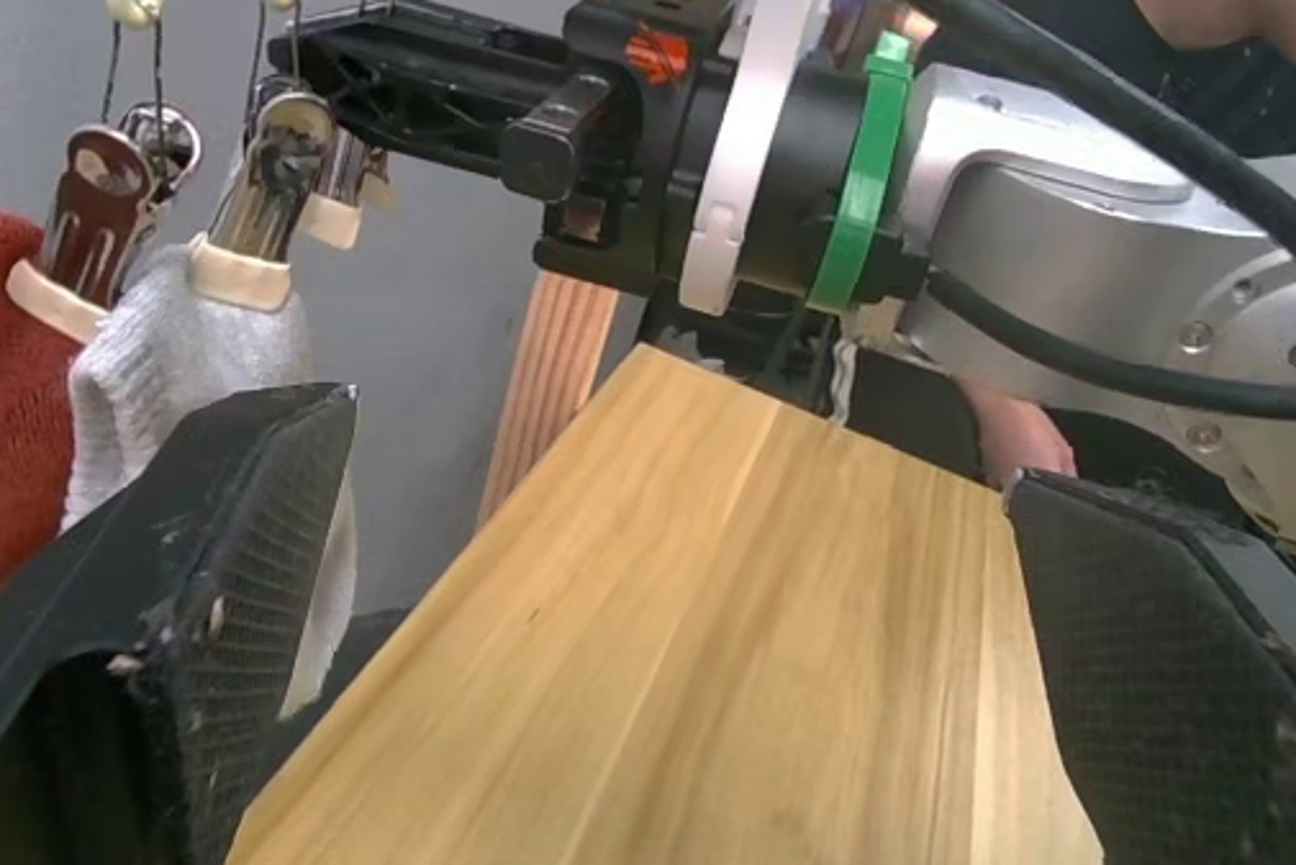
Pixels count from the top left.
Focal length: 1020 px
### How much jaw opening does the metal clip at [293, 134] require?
0.5 inches

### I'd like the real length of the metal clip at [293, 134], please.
1.3 inches

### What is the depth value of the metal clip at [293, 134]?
7.7 inches

